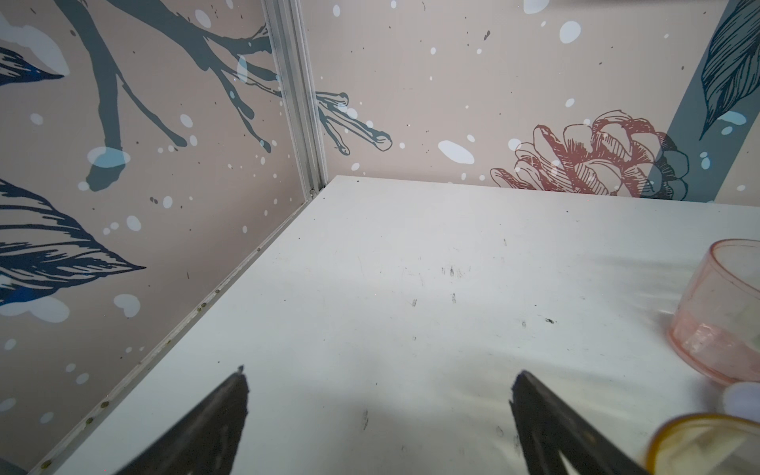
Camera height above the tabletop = 20.6 centimeters
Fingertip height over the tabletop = 11.1 centimeters
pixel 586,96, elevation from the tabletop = 12.6 centimeters
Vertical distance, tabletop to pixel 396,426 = 0.0 centimeters
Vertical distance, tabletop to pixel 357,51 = 19.0 centimeters
